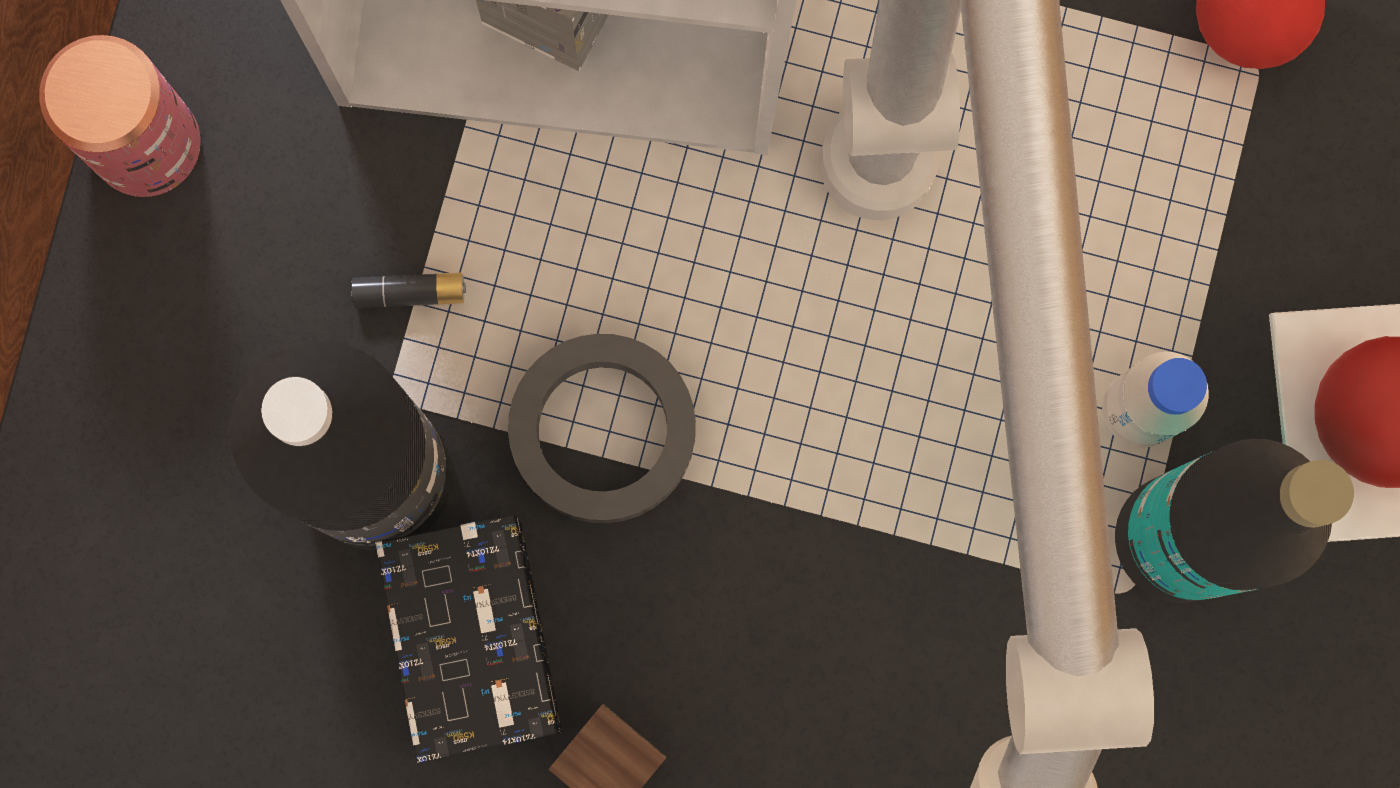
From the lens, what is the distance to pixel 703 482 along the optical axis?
137.4cm

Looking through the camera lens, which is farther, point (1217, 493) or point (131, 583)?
point (131, 583)

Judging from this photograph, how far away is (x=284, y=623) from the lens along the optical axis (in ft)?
4.46

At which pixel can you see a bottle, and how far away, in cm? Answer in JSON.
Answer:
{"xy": [1231, 521], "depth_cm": 115.5}

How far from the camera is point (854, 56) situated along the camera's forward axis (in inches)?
55.50

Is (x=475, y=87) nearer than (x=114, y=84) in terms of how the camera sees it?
No

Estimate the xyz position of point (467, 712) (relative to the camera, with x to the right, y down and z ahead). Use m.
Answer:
(-0.128, 0.176, 1.285)

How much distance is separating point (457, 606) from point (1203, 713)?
440 mm

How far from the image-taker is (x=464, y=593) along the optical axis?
4.245ft

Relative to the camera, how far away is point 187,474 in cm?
137.1

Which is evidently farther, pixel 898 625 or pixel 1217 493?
pixel 898 625

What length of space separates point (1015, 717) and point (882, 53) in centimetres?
34.5

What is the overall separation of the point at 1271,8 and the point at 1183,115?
0.09 m

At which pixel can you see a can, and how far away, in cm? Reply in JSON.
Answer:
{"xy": [120, 115], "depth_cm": 127.5}

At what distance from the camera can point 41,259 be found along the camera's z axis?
1.72 meters

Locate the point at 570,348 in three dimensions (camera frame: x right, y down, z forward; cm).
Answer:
(-7.6, -2.7, 135.9)

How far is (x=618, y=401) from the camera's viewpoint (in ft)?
4.53

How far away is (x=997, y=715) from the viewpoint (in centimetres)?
136.0

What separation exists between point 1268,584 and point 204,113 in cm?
67.9
